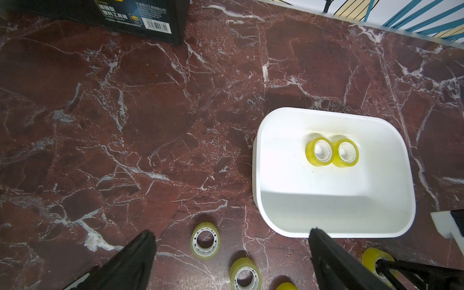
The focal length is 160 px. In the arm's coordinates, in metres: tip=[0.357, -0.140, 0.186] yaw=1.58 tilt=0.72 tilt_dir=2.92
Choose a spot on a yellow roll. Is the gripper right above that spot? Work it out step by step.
Yellow roll: at (345, 148)
Where the gripper would land: (211, 203)
Gap right in the image ≈ 0.239 m
Gap up in the image ≈ 0.087 m
Image right, in the arm's axes = (cos(yaw), sin(yaw)) = (cos(1.58), sin(1.58)) = (-0.009, 1.000)
Image up, in the arm's axes = (-sin(yaw), cos(yaw)) = (-1.000, -0.009)
Move = gap right · image right + gap up · image up = 0.239 · (-0.009, 1.000) + 0.087 · (-1.000, -0.009) = (-0.089, 0.238) m
Goal = tip + move = (0.357, -0.140) + (-0.089, 0.238) = (0.268, 0.098) m
Distance to move = √((-0.089)² + 0.238²) = 0.254 m
Lined up (within 0.02 m)? 0.254 ≥ 0.02, so no
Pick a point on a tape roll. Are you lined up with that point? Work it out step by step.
Tape roll: at (203, 254)
Where the gripper would land: (211, 203)
Gap right in the image ≈ -0.010 m
Gap up in the image ≈ -0.063 m
Image right, in the arm's axes = (cos(yaw), sin(yaw)) = (cos(1.58), sin(1.58)) = (-0.009, 1.000)
Image up, in the arm's axes = (-sin(yaw), cos(yaw)) = (-1.000, -0.009)
Move = gap right · image right + gap up · image up = -0.010 · (-0.009, 1.000) + (-0.063) · (-1.000, -0.009) = (0.063, -0.009) m
Goal = tip + move = (0.357, -0.140) + (0.063, -0.009) = (0.420, -0.149) m
Distance to move = √(0.063² + (-0.009)²) = 0.064 m
Lined up (within 0.02 m)? 0.064 ≥ 0.02, so no
